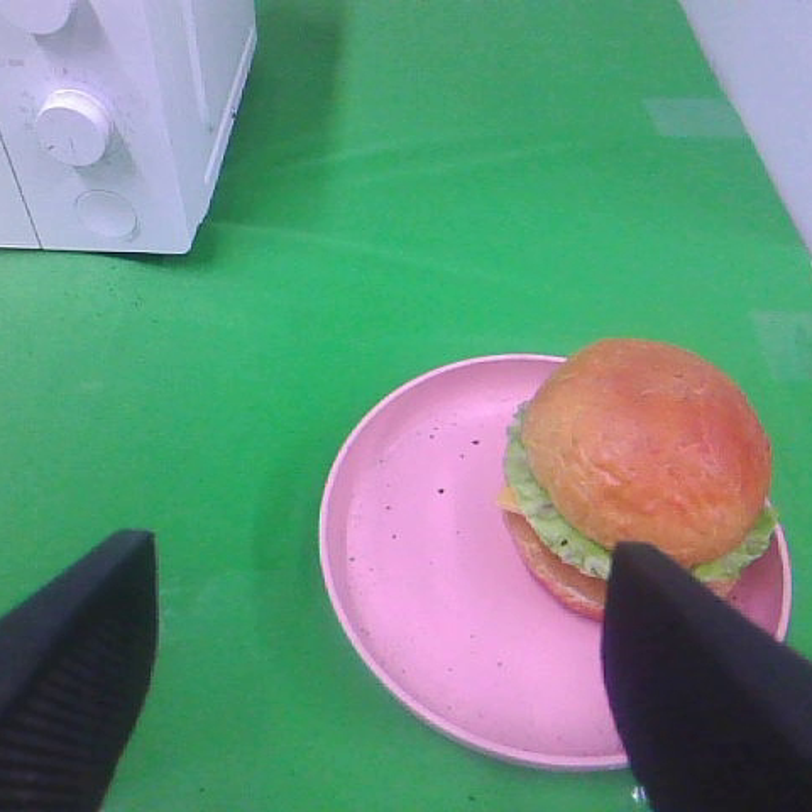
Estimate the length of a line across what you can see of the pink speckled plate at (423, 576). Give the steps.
Actual span ≈ 18.8 cm
Opposite edges: (427, 374), (488, 753)
Span in pixels = √((488 − 427)² + (753 − 374)²) = 384 px
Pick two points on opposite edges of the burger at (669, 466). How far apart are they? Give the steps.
Actual span ≈ 11.5 cm
Opposite edges: (500, 498), (771, 448)
Span in pixels = √((771 − 500)² + (498 − 448)²) = 276 px
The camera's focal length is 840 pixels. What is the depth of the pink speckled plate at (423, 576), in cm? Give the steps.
Distance = focal length × actual span ÷ span in pixels = 840 × 18.8 ÷ 384 = 41.1 cm
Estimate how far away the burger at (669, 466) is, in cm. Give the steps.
Distance = focal length × actual span ÷ span in pixels = 840 × 11.5 ÷ 276 = 35.0 cm
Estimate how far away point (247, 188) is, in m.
0.59
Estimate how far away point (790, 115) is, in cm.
59.7
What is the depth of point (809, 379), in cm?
49.2
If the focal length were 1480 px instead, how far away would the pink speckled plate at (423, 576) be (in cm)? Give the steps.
Distance = focal length × actual span ÷ span in pixels = 1480 × 18.8 ÷ 384 = 72.5 cm
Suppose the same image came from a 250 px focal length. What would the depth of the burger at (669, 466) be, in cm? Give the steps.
Distance = focal length × actual span ÷ span in pixels = 250 × 11.5 ÷ 276 = 10.4 cm
